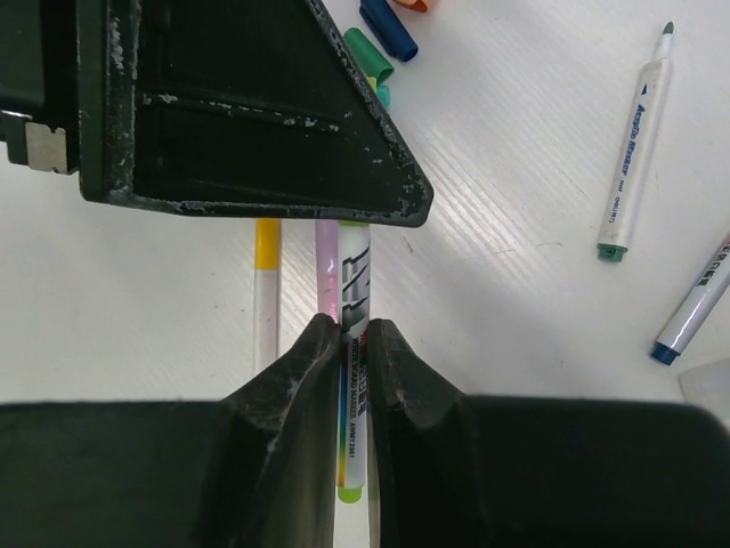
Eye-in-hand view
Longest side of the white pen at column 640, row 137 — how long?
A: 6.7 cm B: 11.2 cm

B

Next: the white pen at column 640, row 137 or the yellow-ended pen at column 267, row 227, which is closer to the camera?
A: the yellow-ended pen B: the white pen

B

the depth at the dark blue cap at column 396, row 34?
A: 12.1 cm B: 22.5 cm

B

